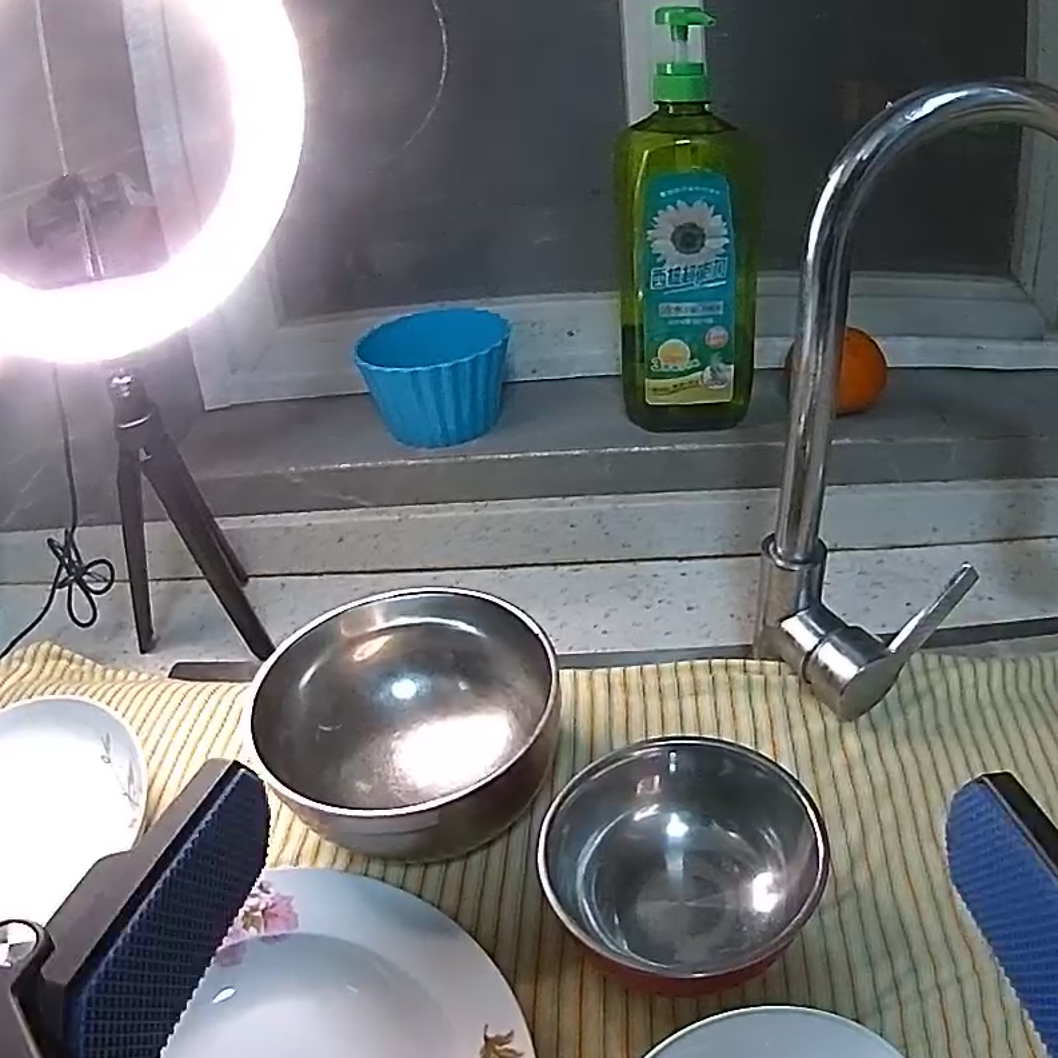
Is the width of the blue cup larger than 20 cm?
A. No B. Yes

A

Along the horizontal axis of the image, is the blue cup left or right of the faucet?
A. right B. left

B

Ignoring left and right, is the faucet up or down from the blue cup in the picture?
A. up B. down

B

